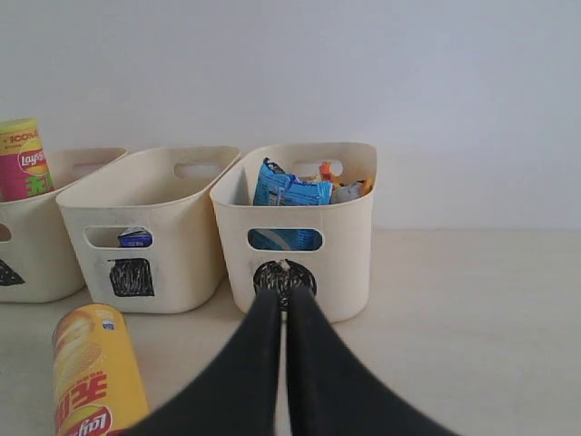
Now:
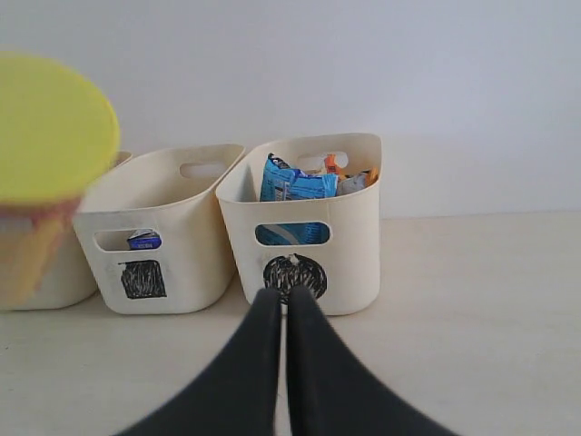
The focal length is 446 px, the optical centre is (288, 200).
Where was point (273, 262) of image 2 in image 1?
[264, 267]
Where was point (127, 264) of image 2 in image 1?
[116, 261]
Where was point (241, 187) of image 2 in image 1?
[235, 190]
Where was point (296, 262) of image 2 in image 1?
[287, 267]
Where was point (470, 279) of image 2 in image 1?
[458, 293]
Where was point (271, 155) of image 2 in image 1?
[267, 160]
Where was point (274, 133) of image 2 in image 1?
[271, 138]
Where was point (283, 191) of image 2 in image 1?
[277, 196]
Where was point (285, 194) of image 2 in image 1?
[279, 200]
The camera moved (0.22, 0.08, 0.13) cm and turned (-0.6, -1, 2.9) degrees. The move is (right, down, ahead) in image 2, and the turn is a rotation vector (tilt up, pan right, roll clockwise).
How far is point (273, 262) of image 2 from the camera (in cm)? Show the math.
In image 1: (264, 267)
Lens distortion: small
With the camera's turn undone = (264, 267) rotated by (0.6, 1, -2.9) degrees = (275, 263)
Disparity in x = 275 - 273 = 2 px, too small to triangulate
Depth: about 47.0 cm
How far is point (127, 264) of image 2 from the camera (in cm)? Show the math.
In image 1: (116, 261)
Lens distortion: small
With the camera's turn undone = (116, 261) rotated by (0.6, 1, -2.9) degrees = (128, 264)
Disparity in x = 128 - 127 = 1 px, too small to triangulate
Depth: about 51.3 cm
